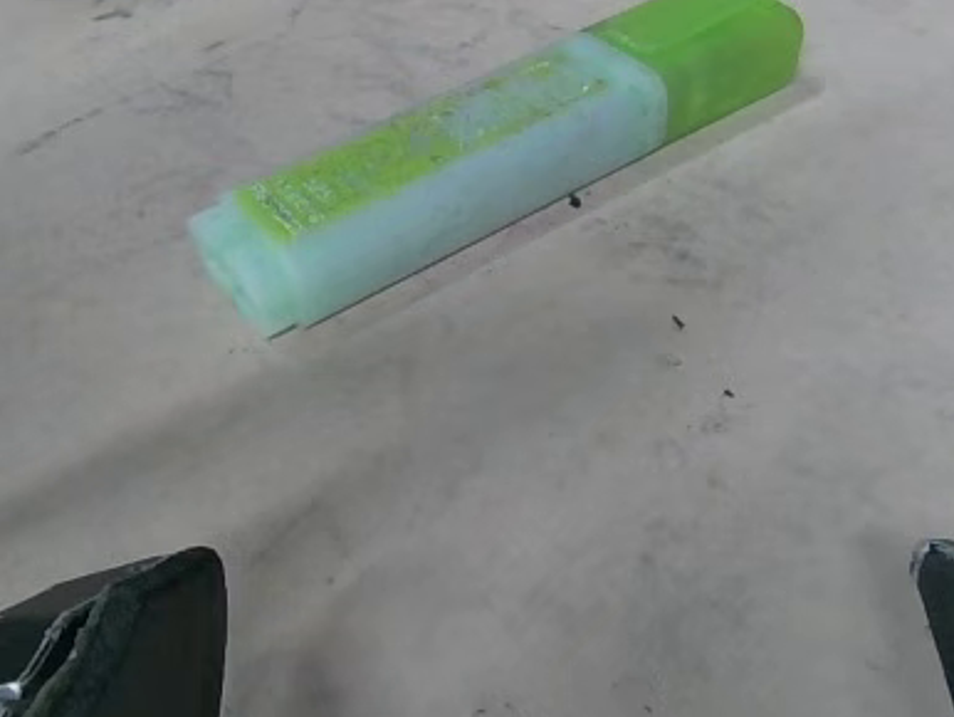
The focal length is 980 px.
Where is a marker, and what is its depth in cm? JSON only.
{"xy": [347, 223], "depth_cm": 14.1}
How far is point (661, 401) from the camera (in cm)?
12.8
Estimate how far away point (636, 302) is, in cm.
14.1
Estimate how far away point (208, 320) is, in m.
0.14
